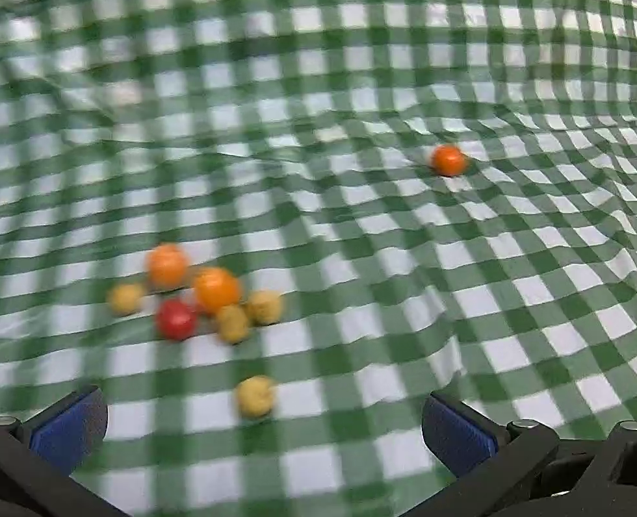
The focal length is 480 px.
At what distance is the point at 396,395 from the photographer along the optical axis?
1.071 ft

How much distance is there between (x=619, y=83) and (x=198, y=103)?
2.222 feet

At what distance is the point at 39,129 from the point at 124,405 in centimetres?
41.3

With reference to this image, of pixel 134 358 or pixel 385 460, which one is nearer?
pixel 385 460

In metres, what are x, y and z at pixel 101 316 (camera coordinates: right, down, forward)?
(-0.185, 0.049, 0.384)

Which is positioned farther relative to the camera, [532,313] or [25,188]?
[25,188]

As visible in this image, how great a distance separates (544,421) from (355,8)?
52.6 cm

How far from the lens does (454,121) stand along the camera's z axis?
2.038ft

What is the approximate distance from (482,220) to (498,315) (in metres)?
0.127

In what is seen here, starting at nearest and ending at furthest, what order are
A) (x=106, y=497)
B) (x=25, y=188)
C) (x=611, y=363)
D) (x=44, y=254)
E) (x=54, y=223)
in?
(x=106, y=497) → (x=611, y=363) → (x=44, y=254) → (x=54, y=223) → (x=25, y=188)

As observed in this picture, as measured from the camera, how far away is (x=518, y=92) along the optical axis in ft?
2.129

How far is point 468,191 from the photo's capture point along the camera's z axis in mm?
523

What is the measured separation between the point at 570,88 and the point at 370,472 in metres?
0.665

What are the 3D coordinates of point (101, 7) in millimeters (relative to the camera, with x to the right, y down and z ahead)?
(-262, -319, 505)

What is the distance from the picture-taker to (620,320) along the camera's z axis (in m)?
0.369

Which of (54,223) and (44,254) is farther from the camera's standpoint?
(54,223)

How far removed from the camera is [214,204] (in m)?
0.505

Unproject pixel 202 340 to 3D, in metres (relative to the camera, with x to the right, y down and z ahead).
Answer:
(-0.089, 0.063, 0.366)

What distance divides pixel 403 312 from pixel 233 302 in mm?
136

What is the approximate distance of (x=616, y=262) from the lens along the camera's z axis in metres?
0.428

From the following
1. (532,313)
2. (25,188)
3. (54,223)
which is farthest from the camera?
(25,188)

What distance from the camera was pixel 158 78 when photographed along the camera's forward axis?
0.562 meters

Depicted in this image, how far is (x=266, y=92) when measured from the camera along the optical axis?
1.968 ft
